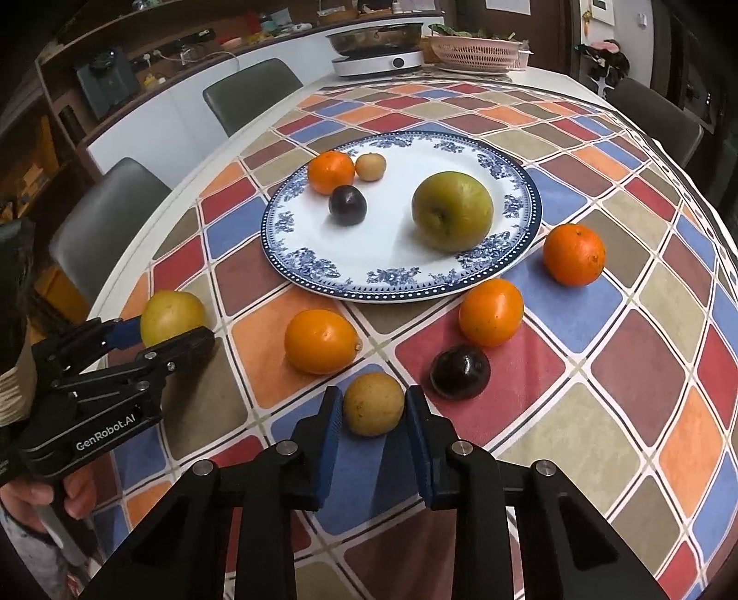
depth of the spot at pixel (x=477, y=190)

about 13.8 cm

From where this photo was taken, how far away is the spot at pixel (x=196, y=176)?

about 36.4 cm

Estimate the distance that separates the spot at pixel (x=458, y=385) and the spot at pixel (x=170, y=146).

about 114.1 cm

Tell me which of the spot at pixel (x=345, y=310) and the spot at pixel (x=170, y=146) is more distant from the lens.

the spot at pixel (x=170, y=146)

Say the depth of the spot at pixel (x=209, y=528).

about 4.5 cm

